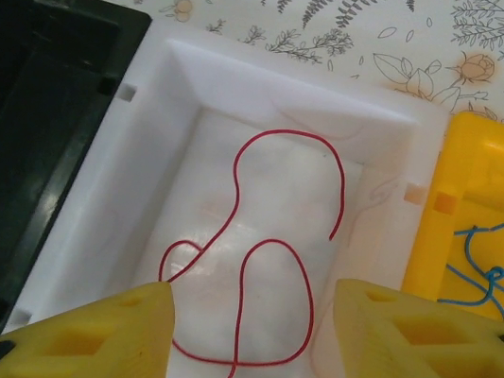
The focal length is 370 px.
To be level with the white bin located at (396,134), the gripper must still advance 6.3 cm.
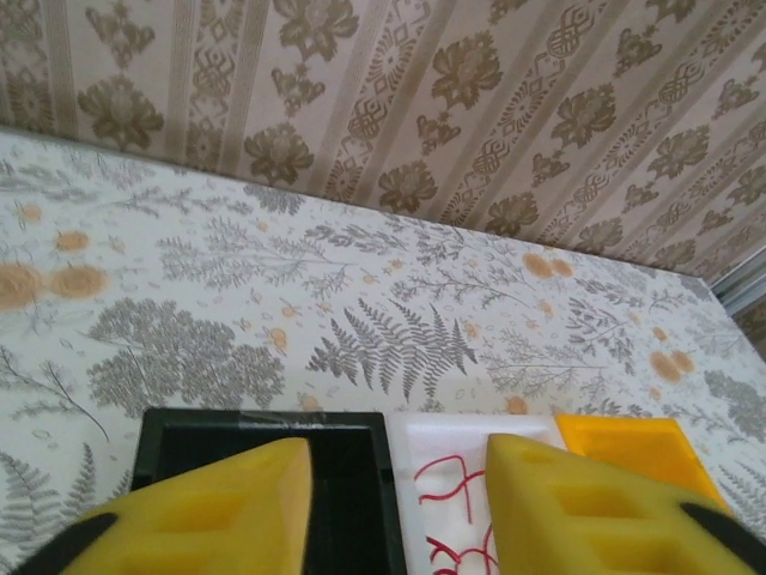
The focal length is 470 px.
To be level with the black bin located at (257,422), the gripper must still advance 10.6 cm.
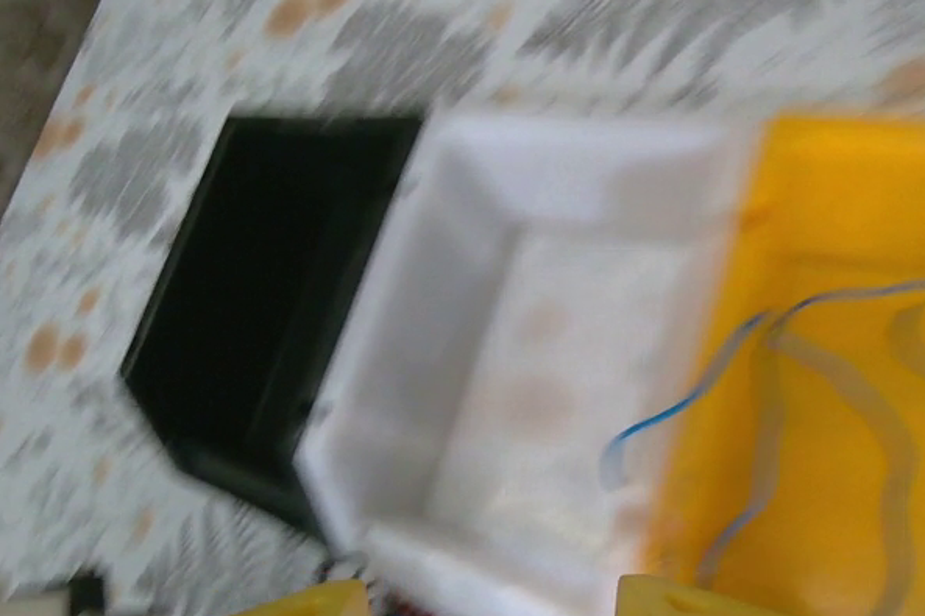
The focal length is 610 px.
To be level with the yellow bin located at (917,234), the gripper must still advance 12.1 cm.
